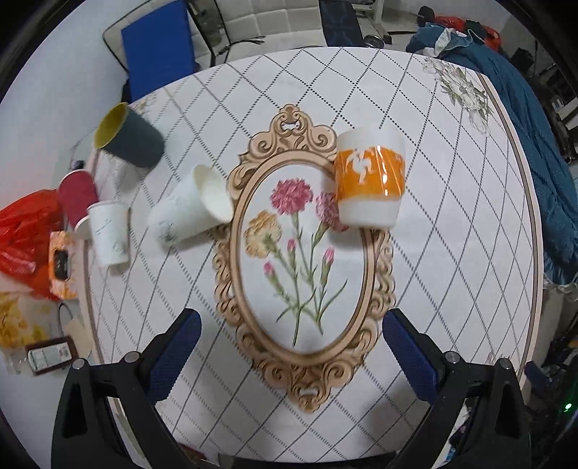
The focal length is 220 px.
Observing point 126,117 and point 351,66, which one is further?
point 351,66

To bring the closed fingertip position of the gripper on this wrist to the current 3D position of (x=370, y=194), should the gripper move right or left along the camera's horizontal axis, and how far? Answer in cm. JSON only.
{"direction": "right", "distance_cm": 7.1}

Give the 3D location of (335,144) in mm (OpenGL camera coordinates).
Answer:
(56, 126, -255)

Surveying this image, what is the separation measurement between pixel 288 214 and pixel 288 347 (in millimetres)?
160

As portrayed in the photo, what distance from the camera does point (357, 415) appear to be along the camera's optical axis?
22.6 centimetres

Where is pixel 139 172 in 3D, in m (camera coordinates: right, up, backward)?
(-0.250, 0.118, -0.288)

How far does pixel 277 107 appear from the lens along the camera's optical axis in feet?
0.88

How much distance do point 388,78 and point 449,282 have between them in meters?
0.32

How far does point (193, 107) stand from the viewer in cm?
28.5

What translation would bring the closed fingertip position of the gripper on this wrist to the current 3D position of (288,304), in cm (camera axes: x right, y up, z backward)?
(-0.3, -3.6, -11.7)

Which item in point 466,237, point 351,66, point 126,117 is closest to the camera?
point 126,117

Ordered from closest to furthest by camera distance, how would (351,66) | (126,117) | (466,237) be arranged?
(126,117), (466,237), (351,66)

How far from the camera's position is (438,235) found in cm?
23.3

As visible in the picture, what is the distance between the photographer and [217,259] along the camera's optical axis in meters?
0.26

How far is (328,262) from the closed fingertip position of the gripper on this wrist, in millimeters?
124

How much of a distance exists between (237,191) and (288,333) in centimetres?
18.4

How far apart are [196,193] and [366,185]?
0.16m

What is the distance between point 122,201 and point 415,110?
1.611 ft

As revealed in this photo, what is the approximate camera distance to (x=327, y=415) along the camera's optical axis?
0.755 feet

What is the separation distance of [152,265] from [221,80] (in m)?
0.32

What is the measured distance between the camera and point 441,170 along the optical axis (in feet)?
0.78

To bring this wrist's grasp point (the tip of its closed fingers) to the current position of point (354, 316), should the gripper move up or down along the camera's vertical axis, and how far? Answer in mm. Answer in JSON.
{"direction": "down", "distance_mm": 50}

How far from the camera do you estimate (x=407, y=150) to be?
0.803ft

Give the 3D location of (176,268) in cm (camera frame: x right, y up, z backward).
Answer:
(-15.4, -3.4, -26.6)

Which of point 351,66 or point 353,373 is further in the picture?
point 351,66

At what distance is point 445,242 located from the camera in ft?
0.76
